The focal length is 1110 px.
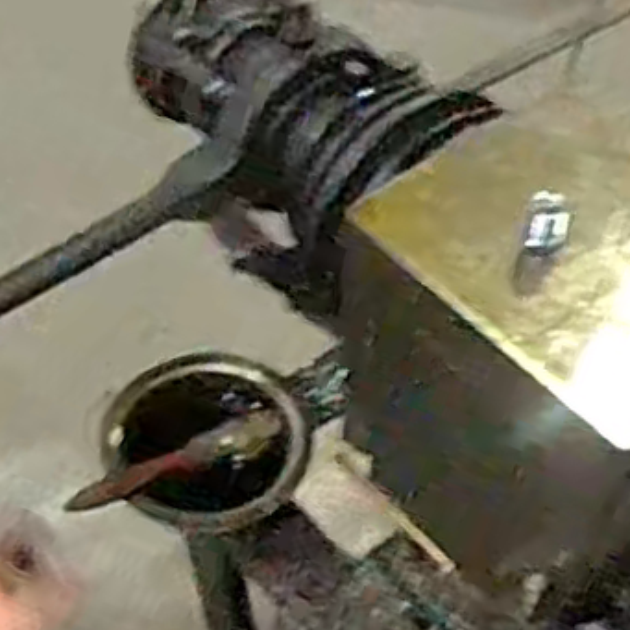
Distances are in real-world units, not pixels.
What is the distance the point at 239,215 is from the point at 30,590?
9.27 inches

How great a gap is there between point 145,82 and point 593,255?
33.5 centimetres

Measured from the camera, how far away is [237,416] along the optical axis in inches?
29.18

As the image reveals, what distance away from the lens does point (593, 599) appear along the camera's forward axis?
1.895 ft

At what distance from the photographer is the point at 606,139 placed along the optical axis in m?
0.539

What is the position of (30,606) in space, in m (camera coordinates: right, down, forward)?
(-0.152, 0.157, 0.594)

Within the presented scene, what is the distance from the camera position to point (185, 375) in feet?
2.341

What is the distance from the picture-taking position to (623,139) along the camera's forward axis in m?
0.539

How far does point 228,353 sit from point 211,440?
0.062 meters

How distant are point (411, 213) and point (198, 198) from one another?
6.33 inches

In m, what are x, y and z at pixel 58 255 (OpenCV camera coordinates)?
(-0.137, -0.031, 0.617)

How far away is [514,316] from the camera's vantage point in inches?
18.48

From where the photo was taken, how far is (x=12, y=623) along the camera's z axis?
1.920 feet

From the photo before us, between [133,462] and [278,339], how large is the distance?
0.122 metres

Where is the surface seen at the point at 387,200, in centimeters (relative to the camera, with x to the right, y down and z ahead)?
(3.3, -5.2, 51.2)

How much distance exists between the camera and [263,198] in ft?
2.116

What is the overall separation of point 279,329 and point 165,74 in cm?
17.0

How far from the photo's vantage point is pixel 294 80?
0.621 meters
